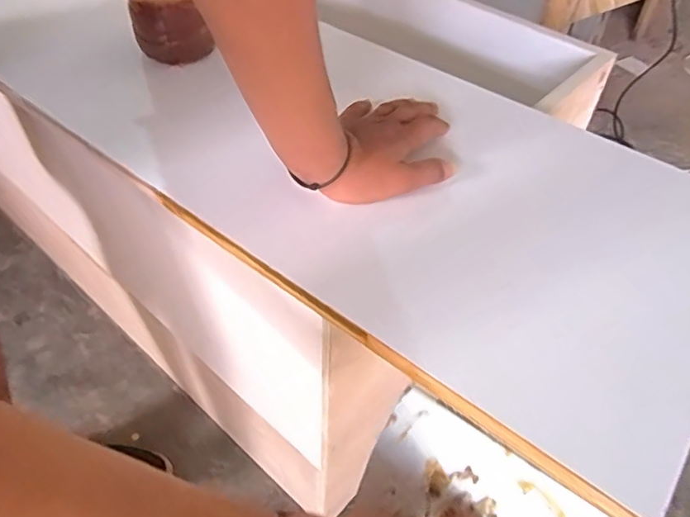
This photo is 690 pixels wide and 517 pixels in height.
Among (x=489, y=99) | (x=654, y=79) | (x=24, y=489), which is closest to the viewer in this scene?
(x=24, y=489)

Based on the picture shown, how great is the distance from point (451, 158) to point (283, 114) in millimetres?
172

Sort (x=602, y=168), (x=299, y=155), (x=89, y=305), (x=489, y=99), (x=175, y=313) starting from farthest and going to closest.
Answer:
(x=89, y=305)
(x=175, y=313)
(x=489, y=99)
(x=602, y=168)
(x=299, y=155)

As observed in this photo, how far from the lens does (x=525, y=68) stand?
0.738 metres

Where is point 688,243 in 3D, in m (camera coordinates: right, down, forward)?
(0.278, -0.013, 0.437)

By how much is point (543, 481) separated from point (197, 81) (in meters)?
0.478

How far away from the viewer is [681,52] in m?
1.915

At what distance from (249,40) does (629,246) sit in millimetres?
333

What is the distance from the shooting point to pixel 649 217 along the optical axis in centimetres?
45.7

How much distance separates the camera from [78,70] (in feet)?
1.811

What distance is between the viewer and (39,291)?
3.600ft

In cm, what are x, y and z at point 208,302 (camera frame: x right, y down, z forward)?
(-14.6, 4.7, 59.2)

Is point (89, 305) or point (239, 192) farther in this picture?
point (89, 305)

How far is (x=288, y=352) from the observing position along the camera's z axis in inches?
19.78

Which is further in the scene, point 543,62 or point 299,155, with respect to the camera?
point 543,62

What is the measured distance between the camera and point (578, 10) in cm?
147.6

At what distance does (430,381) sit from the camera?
340 millimetres

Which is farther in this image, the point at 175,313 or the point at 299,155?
the point at 175,313

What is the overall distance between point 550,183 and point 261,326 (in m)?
0.295

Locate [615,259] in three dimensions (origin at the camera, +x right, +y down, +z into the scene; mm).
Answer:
(217, 1, 435)

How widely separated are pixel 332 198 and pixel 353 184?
0.025 meters

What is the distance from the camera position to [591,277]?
0.422 metres

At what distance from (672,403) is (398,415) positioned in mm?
169
